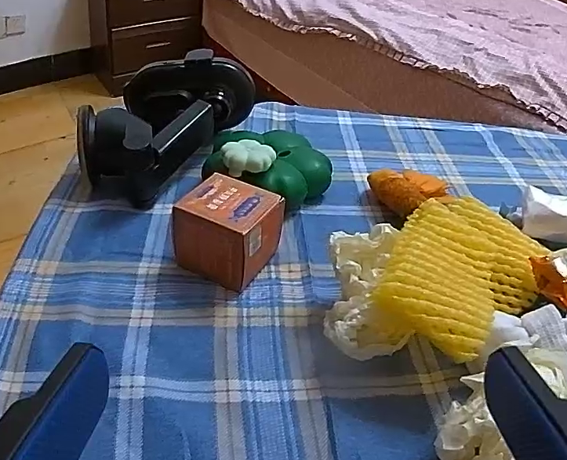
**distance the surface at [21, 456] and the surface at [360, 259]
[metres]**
approx. 0.201 m

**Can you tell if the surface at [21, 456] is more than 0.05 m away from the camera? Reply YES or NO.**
YES

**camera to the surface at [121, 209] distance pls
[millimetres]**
approx. 330 mm

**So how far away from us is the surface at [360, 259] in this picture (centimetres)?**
approx. 24.9 cm

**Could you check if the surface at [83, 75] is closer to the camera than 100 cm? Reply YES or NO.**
NO

